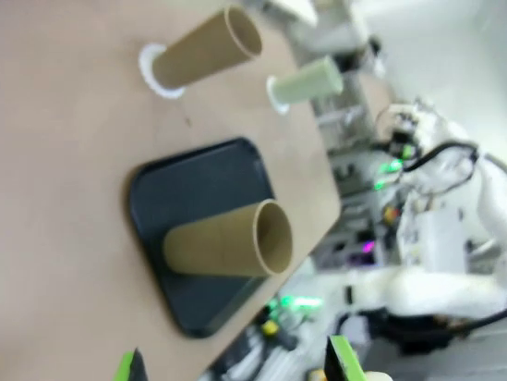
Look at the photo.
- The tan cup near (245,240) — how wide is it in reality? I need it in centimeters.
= 7.2
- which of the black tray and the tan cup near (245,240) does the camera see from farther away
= black tray
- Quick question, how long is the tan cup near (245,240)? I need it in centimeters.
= 16.5
